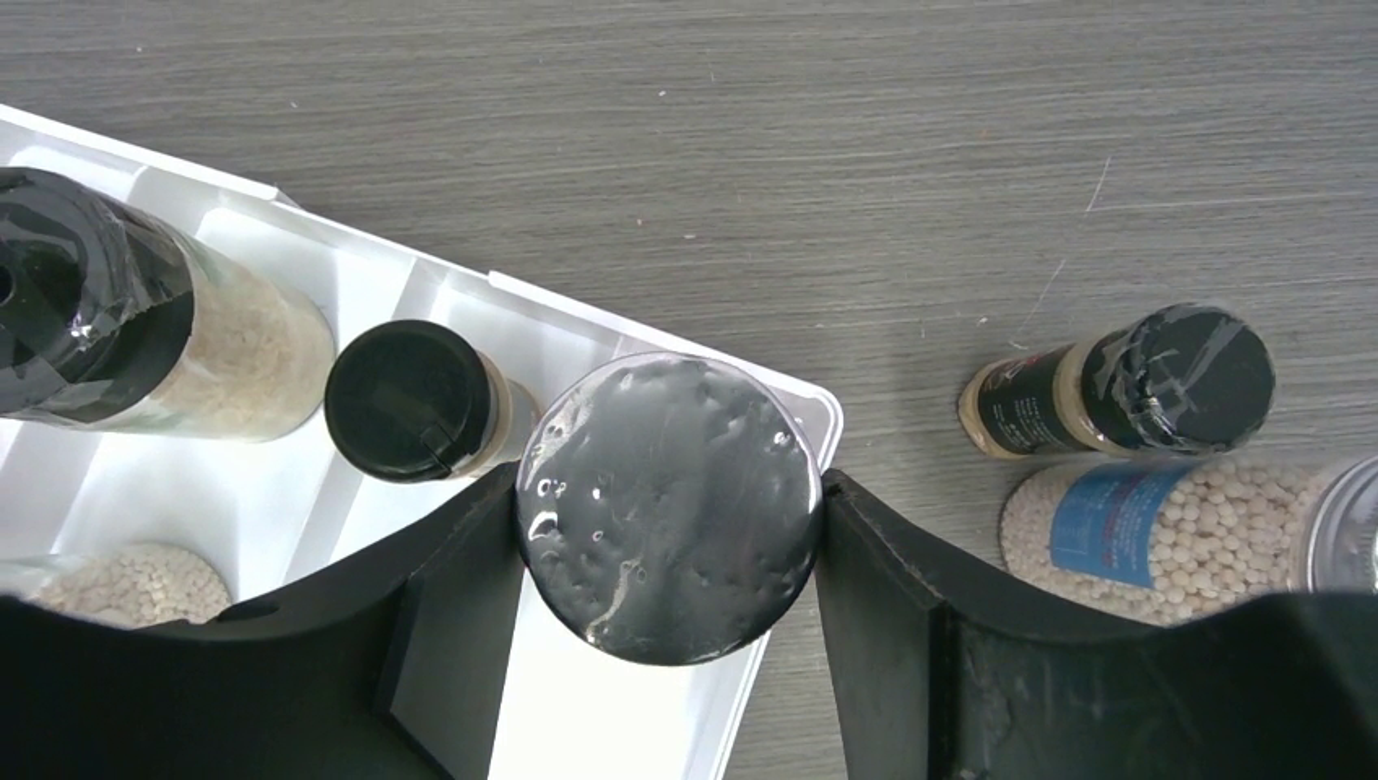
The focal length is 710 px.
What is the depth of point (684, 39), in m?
0.301
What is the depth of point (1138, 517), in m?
0.202
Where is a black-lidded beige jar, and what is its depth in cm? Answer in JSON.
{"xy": [1161, 389], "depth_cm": 18.1}
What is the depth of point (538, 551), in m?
0.127
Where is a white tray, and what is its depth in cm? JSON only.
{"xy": [265, 504], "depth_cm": 27.1}
